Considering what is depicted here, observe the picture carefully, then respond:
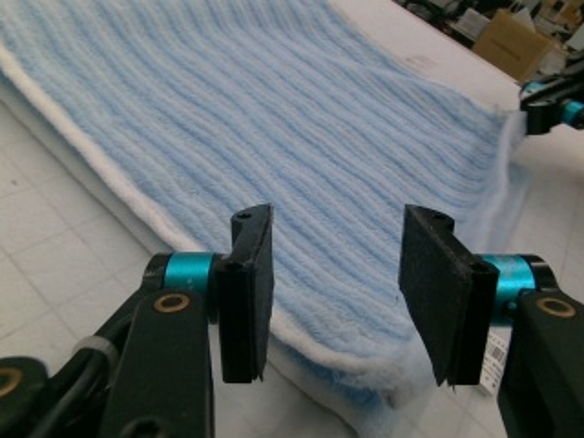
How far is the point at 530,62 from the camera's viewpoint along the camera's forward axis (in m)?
2.50

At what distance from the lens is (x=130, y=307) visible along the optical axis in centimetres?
7.4

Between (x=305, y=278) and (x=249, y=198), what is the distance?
0.05 m

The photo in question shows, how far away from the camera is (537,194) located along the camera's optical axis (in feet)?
0.95

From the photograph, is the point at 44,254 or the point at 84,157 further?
the point at 84,157

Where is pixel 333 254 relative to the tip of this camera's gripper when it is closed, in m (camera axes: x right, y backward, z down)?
(0.006, -0.060, 0.008)

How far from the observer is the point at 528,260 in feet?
0.26

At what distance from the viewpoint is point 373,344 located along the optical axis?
0.14 meters

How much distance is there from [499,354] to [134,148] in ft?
0.60

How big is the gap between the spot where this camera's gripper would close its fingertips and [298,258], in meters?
0.05

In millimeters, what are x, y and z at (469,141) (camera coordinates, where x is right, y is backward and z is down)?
(130, -287, -57)

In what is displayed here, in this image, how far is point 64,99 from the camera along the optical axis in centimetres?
17.8

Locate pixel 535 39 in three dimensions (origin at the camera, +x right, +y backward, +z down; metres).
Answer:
(1.535, -2.444, -1.133)

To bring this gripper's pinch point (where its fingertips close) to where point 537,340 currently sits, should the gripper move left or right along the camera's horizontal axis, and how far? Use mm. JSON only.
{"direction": "right", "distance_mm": 27}

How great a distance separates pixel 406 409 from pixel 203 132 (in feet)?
0.50

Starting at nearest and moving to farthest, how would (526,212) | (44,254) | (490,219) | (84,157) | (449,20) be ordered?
(44,254) → (84,157) → (490,219) → (526,212) → (449,20)

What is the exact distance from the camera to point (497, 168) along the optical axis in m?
0.26

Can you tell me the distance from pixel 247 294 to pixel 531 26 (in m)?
3.23

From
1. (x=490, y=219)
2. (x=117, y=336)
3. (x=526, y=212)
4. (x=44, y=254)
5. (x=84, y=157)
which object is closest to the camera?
(x=117, y=336)

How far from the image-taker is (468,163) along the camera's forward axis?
26.7 cm

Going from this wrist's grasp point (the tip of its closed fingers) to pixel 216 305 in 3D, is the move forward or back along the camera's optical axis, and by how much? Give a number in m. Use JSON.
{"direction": "back", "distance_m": 0.036}

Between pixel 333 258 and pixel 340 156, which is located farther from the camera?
pixel 340 156

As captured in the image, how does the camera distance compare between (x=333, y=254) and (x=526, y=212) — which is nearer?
(x=333, y=254)

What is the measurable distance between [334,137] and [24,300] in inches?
6.94

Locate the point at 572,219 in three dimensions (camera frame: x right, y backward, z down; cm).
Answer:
(20.5, -28.3, 0.1)

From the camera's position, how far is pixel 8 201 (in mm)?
137

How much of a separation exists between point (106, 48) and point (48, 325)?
15.8 centimetres
